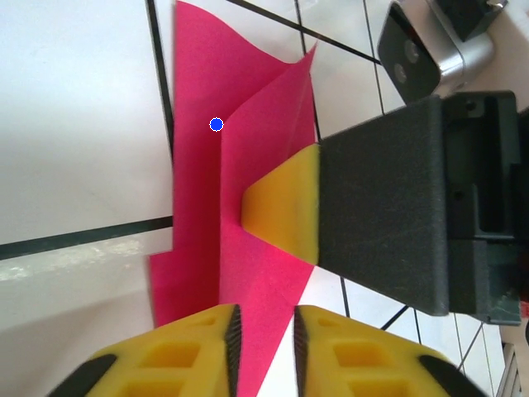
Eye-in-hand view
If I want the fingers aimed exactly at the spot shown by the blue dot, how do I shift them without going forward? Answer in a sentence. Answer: Relative to where the gripper currently aims, the spot shown by the blue dot lies 0.9 inches left and 1.5 inches up.
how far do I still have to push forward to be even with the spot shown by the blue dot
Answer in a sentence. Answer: Depth-wise, along the approach, the spot shown by the blue dot lies in front of the fingers by 2.8 inches.
